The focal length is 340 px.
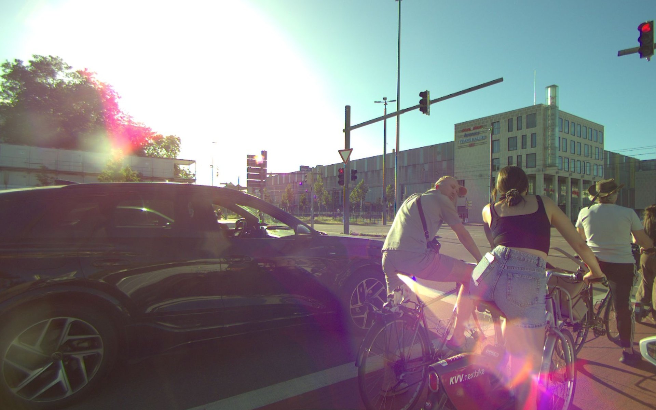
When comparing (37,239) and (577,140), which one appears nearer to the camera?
(37,239)

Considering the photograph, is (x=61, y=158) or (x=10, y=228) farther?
(x=61, y=158)

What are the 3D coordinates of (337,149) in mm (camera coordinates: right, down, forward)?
(358, -2734, 16478)

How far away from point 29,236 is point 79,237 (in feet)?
1.07

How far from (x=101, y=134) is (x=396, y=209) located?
57.8 meters

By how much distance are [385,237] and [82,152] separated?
1931 inches

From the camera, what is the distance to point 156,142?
63255mm

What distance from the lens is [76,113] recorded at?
173 ft

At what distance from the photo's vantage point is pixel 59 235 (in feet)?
8.07

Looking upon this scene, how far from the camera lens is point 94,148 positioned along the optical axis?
48422 millimetres

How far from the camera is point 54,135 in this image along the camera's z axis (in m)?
49.1

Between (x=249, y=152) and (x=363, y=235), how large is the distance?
97.3ft

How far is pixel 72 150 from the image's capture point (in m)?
40.0

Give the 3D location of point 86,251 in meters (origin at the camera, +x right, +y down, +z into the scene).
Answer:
(-1.87, 0.32, 2.58)

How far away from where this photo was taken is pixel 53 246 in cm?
253

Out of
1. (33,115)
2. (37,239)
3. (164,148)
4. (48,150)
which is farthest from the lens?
(164,148)

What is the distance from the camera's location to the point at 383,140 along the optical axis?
40.8m

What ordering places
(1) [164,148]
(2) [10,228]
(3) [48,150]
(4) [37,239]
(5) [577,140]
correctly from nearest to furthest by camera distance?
(2) [10,228]
(4) [37,239]
(3) [48,150]
(1) [164,148]
(5) [577,140]

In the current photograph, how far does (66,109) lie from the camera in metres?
44.3

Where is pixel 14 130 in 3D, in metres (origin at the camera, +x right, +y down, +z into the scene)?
(-44.92, -10.54, 47.75)

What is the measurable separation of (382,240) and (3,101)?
218 ft

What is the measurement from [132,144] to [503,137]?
6773 cm

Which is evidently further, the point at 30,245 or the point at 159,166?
the point at 159,166
